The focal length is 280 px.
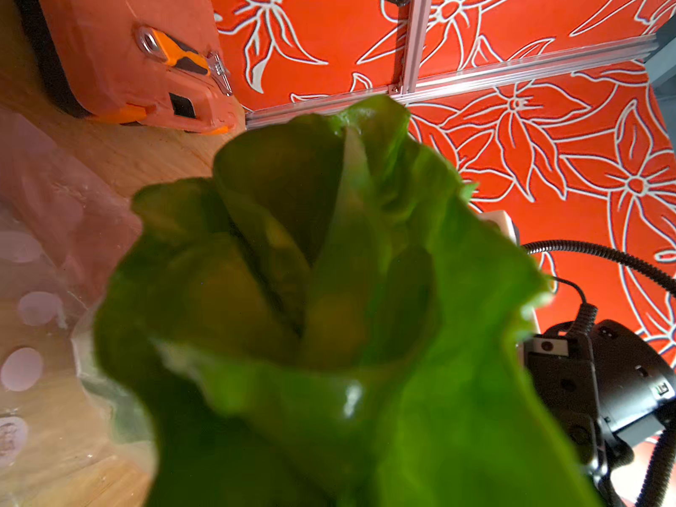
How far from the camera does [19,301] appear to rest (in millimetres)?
203

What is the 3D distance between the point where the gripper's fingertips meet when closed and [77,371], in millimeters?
255

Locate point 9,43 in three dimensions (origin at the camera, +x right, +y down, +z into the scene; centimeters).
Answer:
(-24.6, -14.7, 21.1)

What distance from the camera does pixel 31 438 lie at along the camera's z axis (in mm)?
202

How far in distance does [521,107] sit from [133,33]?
2.449 feet

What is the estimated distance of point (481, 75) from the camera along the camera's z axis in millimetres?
652

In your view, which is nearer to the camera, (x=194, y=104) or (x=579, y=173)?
(x=194, y=104)

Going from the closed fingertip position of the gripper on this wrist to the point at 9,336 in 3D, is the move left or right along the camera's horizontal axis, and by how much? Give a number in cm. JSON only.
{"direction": "left", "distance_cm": 22.3}

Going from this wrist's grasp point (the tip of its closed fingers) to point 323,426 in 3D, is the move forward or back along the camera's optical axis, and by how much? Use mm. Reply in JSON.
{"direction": "back", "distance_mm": 25}

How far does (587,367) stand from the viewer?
0.174 metres

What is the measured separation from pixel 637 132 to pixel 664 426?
72.2cm

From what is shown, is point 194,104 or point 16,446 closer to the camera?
point 16,446

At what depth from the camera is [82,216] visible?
25.2 cm

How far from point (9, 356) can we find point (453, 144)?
74.5cm

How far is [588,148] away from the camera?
0.621 meters

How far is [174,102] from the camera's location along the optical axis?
33.9 cm

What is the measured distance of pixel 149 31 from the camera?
0.271 meters

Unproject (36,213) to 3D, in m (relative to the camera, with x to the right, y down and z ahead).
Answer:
(-0.229, -0.028, 0.218)

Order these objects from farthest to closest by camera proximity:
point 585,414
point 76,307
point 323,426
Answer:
point 76,307
point 585,414
point 323,426

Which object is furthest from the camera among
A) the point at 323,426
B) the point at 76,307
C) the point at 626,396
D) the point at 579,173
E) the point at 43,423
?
the point at 579,173

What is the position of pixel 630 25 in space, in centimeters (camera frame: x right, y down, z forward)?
(61.7, -45.1, 57.7)

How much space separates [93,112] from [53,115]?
0.103 feet

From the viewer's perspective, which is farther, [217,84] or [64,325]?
[217,84]

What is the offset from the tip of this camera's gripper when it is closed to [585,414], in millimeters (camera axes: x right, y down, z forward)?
(137, 37, 63)

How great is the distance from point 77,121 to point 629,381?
474 millimetres

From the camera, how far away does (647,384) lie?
183 mm
